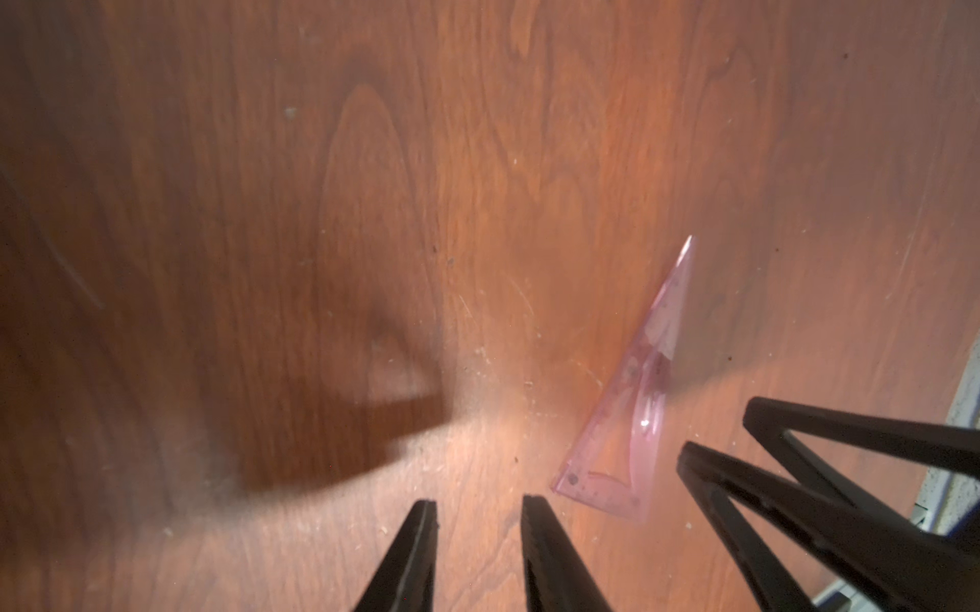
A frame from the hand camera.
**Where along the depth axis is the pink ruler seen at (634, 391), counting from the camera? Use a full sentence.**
The pink ruler seen at (634, 391) sits 15.2cm from the camera.

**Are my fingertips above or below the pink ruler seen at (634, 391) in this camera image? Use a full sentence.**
In the camera image, the fingertips are below the pink ruler seen at (634, 391).

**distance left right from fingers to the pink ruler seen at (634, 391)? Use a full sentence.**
Centering the tool tip on the pink ruler seen at (634, 391) calls for a sideways translation of 6.7cm to the right.

